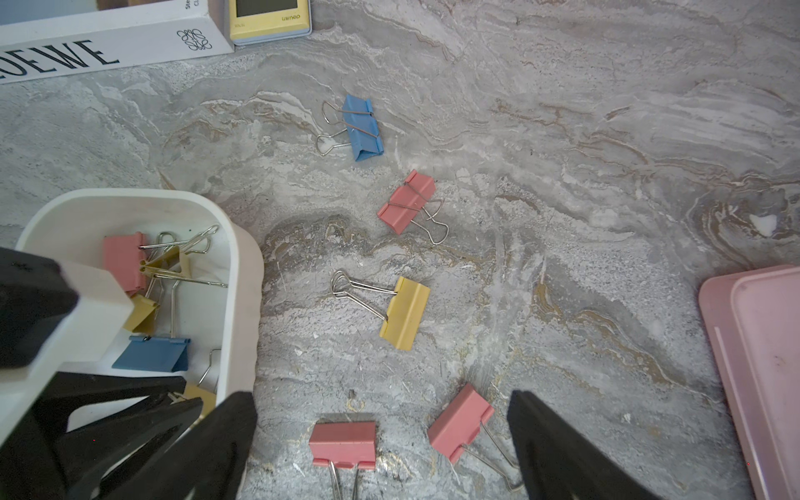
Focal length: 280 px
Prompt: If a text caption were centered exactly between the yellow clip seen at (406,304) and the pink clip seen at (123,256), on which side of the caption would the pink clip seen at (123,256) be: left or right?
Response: left

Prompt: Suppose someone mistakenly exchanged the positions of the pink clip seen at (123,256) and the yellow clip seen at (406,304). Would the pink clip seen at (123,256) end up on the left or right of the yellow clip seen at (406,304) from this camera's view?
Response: right

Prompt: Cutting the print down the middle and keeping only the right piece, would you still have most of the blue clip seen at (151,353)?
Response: no

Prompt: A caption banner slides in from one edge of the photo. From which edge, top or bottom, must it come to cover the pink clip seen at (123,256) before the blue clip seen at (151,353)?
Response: top

